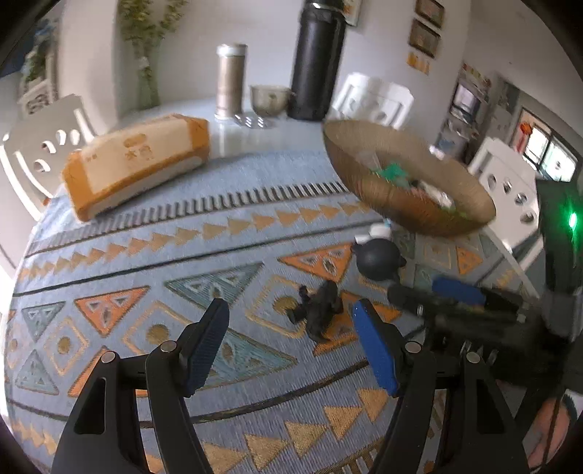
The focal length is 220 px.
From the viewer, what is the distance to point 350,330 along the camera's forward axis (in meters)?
0.153

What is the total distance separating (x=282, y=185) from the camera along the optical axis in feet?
0.896

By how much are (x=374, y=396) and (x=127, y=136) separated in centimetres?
33.2

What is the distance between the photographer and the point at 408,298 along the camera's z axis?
131 mm

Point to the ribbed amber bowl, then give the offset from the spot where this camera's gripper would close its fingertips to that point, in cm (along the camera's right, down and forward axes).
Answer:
(401, 204), offset (10.0, -6.9, 4.9)

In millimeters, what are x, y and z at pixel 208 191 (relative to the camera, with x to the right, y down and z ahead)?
(-94, -61, 247)

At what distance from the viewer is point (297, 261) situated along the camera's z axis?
0.630 feet

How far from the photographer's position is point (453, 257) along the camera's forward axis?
224mm

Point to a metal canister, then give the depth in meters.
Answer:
(231, 80), 0.399 meters

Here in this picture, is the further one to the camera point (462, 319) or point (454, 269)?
point (454, 269)

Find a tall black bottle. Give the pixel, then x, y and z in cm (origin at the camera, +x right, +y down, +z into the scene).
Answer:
(317, 62), at (6.5, -41.4, 38.7)

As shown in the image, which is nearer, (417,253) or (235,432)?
(235,432)

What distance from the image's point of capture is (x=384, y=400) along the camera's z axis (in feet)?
0.378

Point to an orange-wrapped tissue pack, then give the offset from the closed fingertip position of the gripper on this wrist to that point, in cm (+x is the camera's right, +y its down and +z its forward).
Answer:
(139, 164), offset (-17.0, -12.4, 7.1)

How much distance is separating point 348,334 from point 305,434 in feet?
0.260

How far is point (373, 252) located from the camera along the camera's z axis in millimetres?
171

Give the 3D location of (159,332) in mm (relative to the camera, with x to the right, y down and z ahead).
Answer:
(-91, 63, 130)

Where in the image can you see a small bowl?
(270, 98)

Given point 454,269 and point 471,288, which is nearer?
point 471,288

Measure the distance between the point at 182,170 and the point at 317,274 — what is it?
21.2cm

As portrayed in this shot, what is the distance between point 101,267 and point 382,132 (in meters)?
0.441

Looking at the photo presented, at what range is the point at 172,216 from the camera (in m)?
0.211
